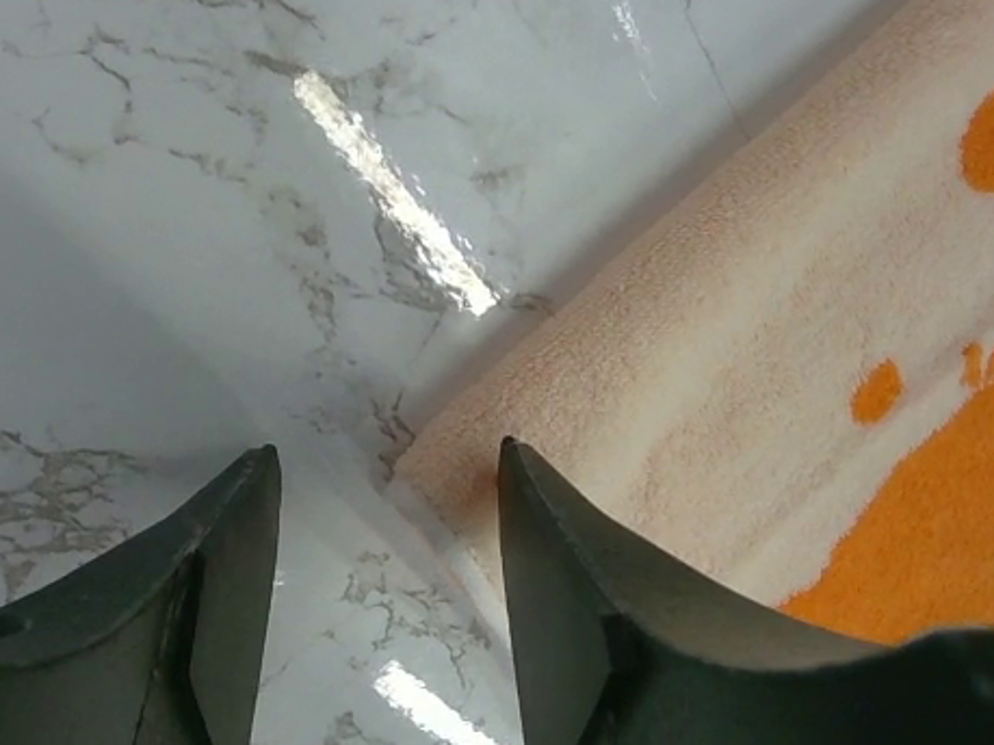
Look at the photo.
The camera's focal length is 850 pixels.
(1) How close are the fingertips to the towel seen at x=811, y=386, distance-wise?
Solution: 10.8 cm
